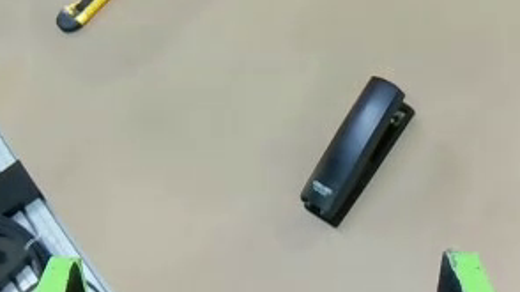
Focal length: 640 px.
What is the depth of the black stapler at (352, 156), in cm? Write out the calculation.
Actual size ≈ 11.6 cm
Edge pixels: (316, 214), (397, 87)
Size in pixels = √((397 - 316)² + (214 - 87)²) = 151 px
Distance = focal length × actual size / size in pixels = 640 × 11.6 / 151 = 49.2 cm
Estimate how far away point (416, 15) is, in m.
0.580
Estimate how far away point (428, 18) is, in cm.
57.3
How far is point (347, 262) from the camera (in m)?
0.482
